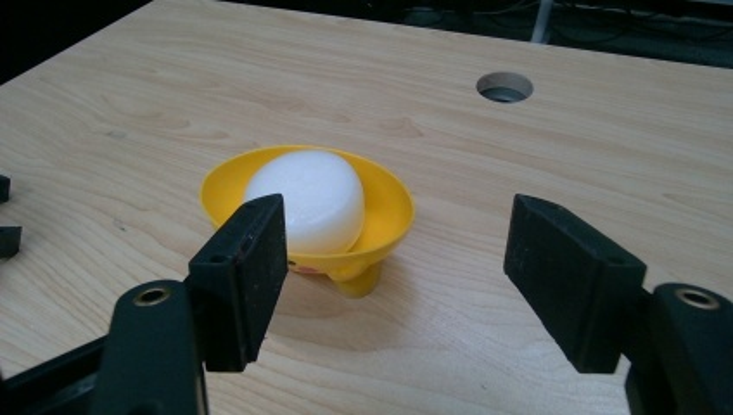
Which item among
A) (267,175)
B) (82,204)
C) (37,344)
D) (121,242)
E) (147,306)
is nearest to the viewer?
(147,306)

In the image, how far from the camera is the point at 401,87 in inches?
14.18

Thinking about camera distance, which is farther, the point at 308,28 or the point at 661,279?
the point at 308,28

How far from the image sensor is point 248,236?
81 mm

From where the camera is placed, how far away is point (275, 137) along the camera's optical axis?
33.1cm

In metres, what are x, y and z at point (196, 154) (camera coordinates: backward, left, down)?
(-0.328, 0.148, -0.046)

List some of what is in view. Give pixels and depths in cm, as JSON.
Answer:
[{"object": "bowl", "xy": [381, 211], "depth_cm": 21.7}]

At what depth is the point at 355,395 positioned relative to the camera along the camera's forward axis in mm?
191

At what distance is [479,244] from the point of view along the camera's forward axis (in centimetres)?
24.0

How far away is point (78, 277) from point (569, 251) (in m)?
0.303

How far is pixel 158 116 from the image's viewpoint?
1.224ft

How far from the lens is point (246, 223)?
0.086 m

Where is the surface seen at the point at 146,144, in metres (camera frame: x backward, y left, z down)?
(-0.347, 0.204, -0.058)

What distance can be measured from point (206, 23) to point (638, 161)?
515mm

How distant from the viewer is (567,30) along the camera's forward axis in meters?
1.679

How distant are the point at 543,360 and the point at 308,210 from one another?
14.3cm

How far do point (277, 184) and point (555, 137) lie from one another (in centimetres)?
22.3

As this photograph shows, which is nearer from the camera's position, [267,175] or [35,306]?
[267,175]
